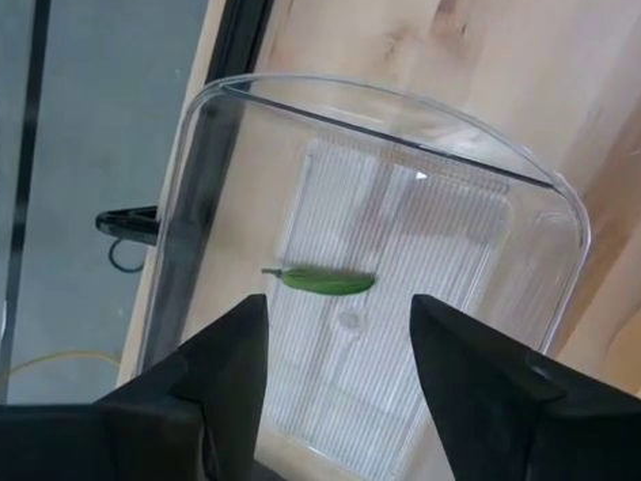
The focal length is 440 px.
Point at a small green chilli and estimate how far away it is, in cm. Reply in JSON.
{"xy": [314, 279], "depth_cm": 27.5}
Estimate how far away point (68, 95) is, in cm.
151.2
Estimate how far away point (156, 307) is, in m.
0.325
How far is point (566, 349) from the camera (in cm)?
23.3
